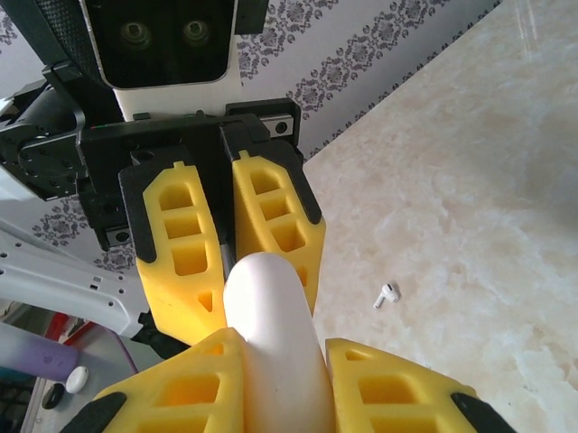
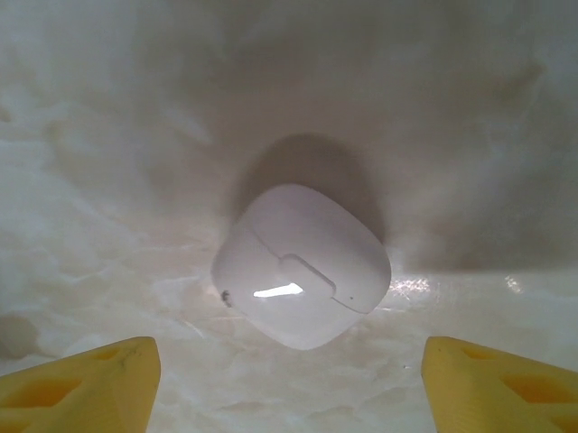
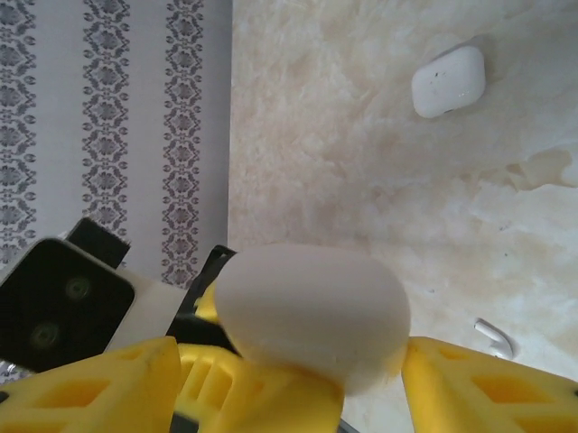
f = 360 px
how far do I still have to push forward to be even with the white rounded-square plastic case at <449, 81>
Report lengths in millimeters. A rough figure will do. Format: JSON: {"result_mm": 227}
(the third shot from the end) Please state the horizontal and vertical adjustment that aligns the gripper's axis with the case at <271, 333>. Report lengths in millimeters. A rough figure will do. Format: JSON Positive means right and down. {"right_mm": -5, "down_mm": -14}
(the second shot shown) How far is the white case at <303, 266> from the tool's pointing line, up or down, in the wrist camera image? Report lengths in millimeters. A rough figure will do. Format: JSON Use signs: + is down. {"down_mm": -22}
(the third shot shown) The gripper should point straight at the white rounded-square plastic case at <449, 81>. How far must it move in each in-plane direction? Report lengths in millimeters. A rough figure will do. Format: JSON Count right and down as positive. {"right_mm": 126, "down_mm": -50}
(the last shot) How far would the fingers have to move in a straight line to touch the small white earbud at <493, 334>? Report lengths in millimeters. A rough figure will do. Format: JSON {"result_mm": 240}
